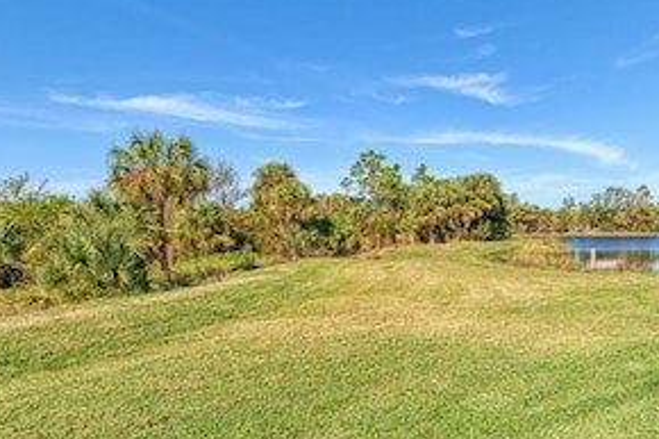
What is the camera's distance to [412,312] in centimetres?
958

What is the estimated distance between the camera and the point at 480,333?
755 cm

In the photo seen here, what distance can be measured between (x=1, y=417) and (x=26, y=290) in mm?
9685

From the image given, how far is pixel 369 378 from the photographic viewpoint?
567cm

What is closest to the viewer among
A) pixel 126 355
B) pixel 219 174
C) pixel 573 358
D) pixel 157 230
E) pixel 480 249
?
pixel 573 358

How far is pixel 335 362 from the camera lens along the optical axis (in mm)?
6356

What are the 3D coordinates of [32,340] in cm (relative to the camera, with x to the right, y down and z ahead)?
(-368, 154, 788)

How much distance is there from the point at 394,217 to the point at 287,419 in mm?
36106

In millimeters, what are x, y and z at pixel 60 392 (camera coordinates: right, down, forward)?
(-2460, 1634, 5789)

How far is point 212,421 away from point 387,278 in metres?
10.4

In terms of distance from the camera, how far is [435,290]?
12.5 meters

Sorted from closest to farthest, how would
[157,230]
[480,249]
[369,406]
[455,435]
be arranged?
[455,435] → [369,406] → [157,230] → [480,249]

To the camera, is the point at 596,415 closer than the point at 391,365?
Yes

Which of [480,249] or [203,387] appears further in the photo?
[480,249]

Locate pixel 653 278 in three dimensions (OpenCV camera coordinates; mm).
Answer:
(8761, 1577, 13867)

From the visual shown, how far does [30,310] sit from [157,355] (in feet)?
17.0

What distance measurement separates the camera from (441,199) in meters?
44.0

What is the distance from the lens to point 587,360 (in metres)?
5.75

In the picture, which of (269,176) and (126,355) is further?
(269,176)

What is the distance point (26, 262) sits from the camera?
50.2 ft

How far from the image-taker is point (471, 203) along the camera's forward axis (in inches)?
1798

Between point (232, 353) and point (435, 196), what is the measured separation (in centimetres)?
3811

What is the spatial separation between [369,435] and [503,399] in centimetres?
138
